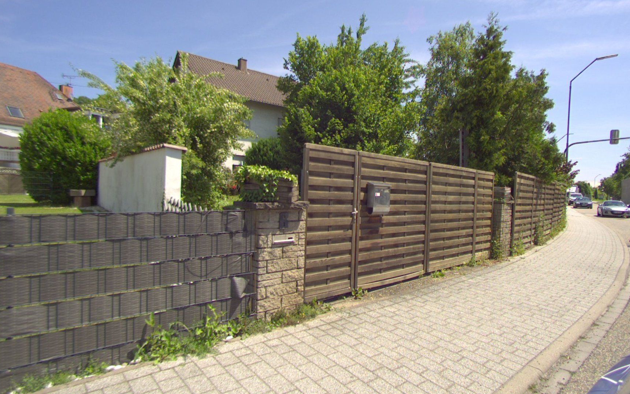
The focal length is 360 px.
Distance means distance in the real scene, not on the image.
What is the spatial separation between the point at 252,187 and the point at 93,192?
12948mm

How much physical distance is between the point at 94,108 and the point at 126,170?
5.17ft

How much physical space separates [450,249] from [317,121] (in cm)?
866

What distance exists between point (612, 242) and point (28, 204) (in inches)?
828

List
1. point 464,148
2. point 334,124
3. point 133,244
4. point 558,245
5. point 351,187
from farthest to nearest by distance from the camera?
point 334,124
point 558,245
point 464,148
point 351,187
point 133,244

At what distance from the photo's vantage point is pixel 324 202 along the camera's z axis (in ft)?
14.6

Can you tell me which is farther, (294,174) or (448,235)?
(448,235)

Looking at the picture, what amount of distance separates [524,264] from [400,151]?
8266 millimetres

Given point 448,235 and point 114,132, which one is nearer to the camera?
point 448,235

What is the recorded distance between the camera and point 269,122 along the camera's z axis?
24.9 m

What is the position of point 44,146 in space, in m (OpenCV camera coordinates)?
(-9.97, -1.79, 13.56)

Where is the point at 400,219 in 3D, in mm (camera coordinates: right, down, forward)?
(1288, 329, 5445)

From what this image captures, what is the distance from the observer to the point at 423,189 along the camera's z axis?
5.92 meters

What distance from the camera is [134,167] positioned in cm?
852

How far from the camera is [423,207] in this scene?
589 centimetres

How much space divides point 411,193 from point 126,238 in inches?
161

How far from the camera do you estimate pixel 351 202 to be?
15.6 feet

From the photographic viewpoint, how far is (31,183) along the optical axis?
1378 centimetres

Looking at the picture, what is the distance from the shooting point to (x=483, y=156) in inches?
341

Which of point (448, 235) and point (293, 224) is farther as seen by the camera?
point (448, 235)

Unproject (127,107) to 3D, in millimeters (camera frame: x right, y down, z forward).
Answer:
(-5069, -2333, 9926)

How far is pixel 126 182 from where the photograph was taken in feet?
30.4

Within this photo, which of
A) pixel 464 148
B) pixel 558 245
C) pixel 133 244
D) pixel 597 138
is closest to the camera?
pixel 133 244
